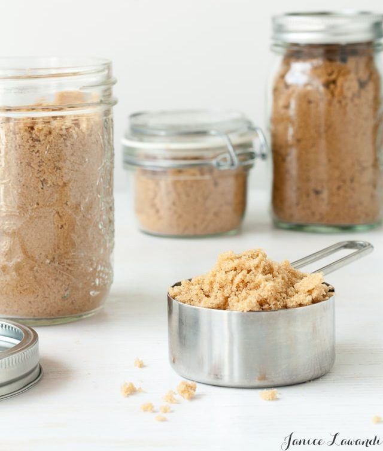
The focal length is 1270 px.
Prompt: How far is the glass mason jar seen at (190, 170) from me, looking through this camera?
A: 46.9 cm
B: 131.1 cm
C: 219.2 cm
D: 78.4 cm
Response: D

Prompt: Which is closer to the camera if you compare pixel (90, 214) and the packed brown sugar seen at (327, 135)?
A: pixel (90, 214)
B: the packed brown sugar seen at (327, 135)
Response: A

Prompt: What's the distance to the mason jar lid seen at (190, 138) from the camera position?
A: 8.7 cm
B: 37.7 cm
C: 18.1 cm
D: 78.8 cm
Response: D

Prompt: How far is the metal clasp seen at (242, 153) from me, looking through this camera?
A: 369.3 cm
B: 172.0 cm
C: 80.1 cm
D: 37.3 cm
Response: C

